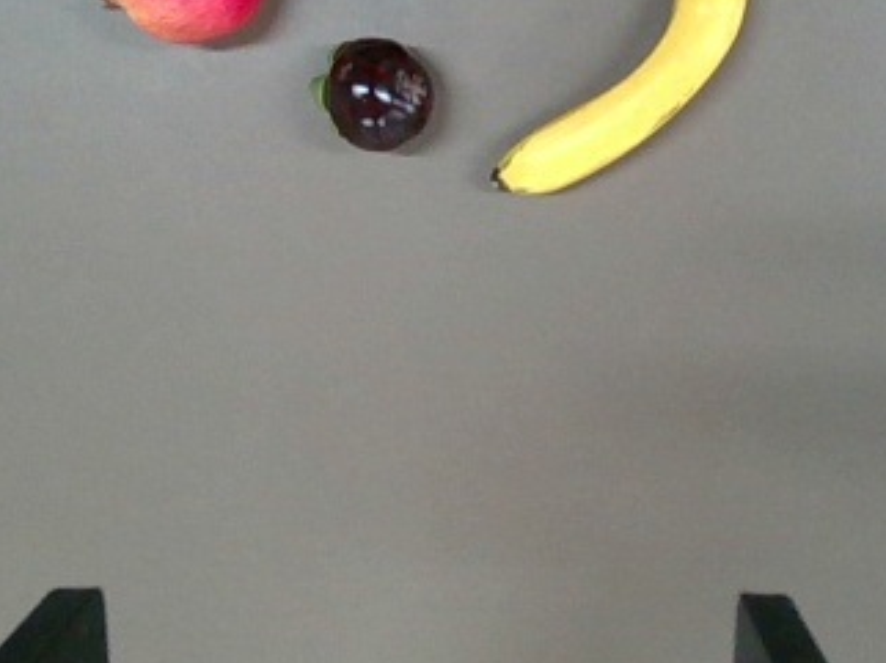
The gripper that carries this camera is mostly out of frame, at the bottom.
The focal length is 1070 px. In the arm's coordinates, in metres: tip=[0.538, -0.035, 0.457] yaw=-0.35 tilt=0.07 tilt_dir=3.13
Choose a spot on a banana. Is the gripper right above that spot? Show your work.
Banana: pixel (592, 136)
Going straight down, the gripper lands at: (521, 264)
Error right in the picture ≈ 0.041 m
Error up in the picture ≈ 0.075 m
Picture right, in the arm's axes = (cos(yaw), sin(yaw)) = (cos(-0.35), sin(-0.35)) = (0.939, -0.343)
Picture up, in the arm's axes = (-sin(yaw), cos(yaw)) = (0.343, 0.939)
Move = error right × picture right + error up × picture up = 0.041 × (0.939, -0.343) + 0.075 × (0.343, 0.939) = (0.064, 0.056) m
Target = tip + move = (0.538, -0.035) + (0.064, 0.056) = (0.602, 0.021) m
Distance to move = √(0.064² + 0.056²) = 0.085 m
Lined up (within 0.02 m)? 0.085 ≥ 0.02, so no
